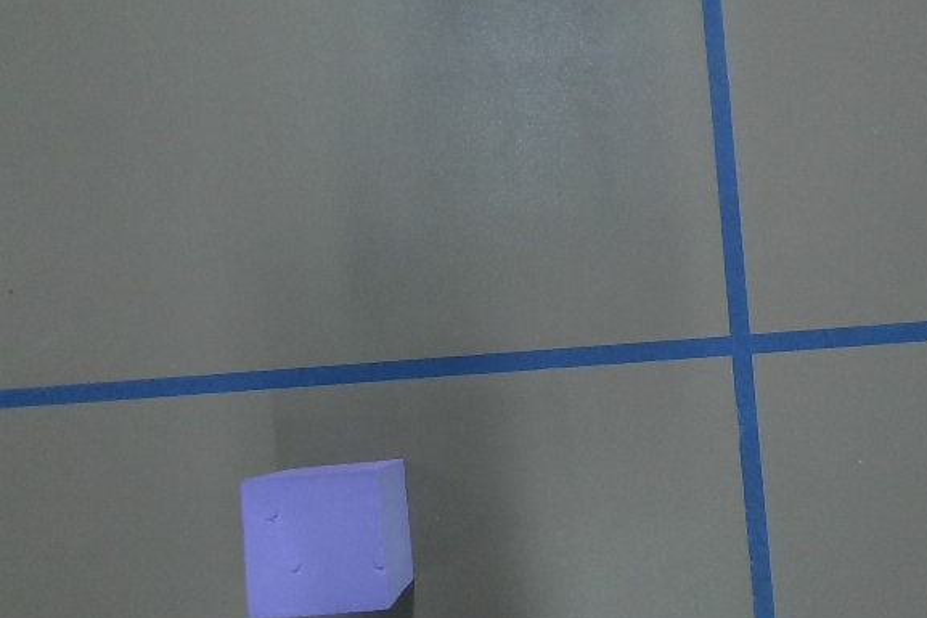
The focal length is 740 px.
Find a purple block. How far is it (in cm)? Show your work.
Position in the image: (326, 530)
Edges: (245, 547), (408, 533)
Size in the image = √((408 − 245)² + (547 − 533)²) = 164 px
Actual size ≈ 7.4 cm
Depth = focal length × actual size / size in the image = 740 × 7.4 / 164 = 33.4 cm
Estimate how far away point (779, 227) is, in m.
0.38
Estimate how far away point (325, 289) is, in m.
0.39
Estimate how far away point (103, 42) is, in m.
0.40
